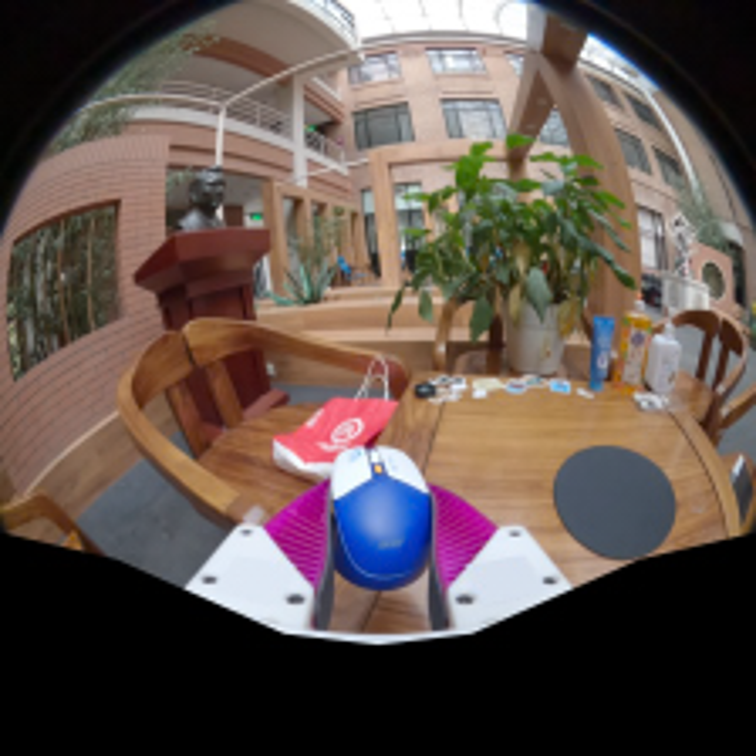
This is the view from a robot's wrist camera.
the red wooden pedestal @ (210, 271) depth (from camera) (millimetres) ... 1185
